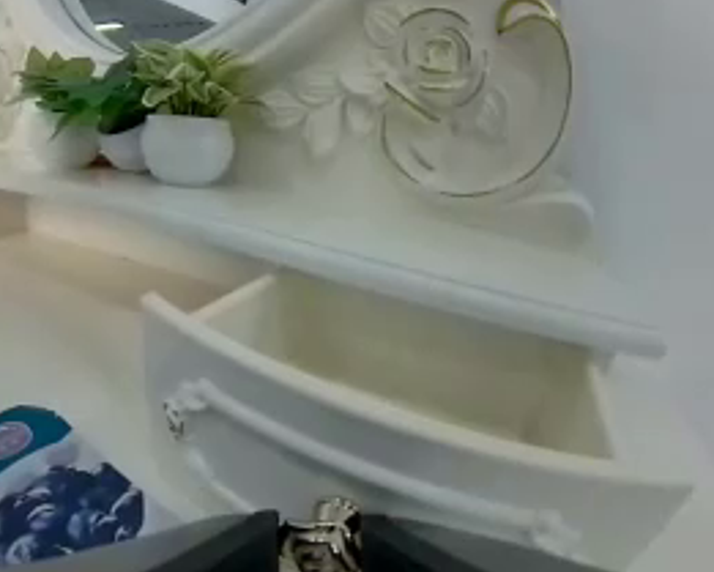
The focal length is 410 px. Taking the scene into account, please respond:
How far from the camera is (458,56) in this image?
22.9cm

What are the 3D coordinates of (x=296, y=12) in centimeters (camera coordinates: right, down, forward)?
(-3.7, -18.5, 25.1)

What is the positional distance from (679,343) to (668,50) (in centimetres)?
20.2

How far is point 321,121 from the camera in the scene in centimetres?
28.2

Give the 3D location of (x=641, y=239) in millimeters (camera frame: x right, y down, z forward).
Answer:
(194, -33, 257)

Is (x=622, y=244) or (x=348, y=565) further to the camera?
(x=622, y=244)

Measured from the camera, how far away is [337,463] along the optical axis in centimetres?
11.0

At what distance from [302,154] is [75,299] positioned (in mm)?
205

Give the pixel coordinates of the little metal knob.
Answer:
(326, 540)

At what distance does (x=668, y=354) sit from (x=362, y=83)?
0.293 meters

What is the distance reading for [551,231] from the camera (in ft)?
0.852

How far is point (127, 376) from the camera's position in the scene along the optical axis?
0.204 meters

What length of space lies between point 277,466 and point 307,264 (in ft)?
0.270

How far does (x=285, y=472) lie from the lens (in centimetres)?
11.7

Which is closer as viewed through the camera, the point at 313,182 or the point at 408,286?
the point at 408,286

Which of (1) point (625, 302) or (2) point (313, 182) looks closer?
(1) point (625, 302)

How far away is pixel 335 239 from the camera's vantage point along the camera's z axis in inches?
7.31

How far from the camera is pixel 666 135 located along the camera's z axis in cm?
23.5
